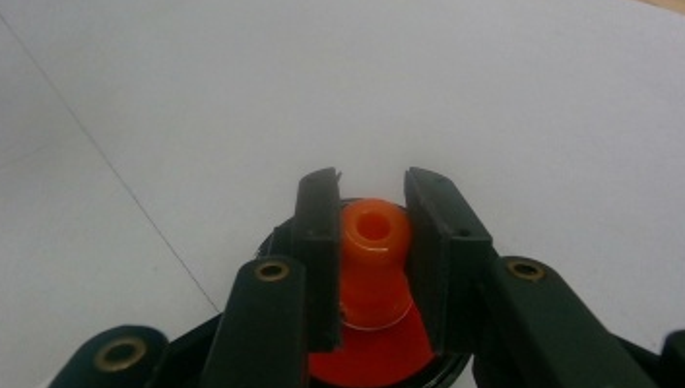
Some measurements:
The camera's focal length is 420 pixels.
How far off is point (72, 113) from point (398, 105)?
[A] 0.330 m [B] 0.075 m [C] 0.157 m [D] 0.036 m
[C] 0.157 m
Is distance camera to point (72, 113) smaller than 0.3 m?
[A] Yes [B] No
[A] Yes
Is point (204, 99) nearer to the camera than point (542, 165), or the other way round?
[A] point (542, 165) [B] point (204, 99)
[A] point (542, 165)
